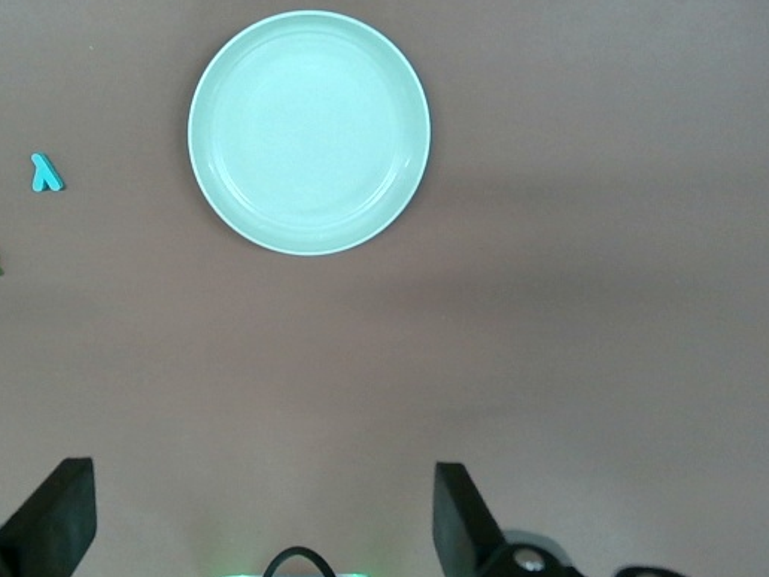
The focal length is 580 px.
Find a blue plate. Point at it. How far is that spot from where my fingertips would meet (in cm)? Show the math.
Where the fingertips would meet: pixel (269, 474), depth ≈ 16.4 cm
Blue plate: pixel (309, 121), depth ≈ 48.8 cm
Forward = object depth - fingertip depth = 48.8 - 16.4 = 32.4 cm
Right of the fingertips ≈ 1.2 cm
Down from the fingertips ≈ -18.1 cm
Straight-line distance = √(forward² + right² + down²) = √(32.4² + 1.2² + (-18.1)²) = 37.1 cm
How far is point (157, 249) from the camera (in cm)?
52.6
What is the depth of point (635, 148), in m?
0.512
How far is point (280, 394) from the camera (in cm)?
58.3
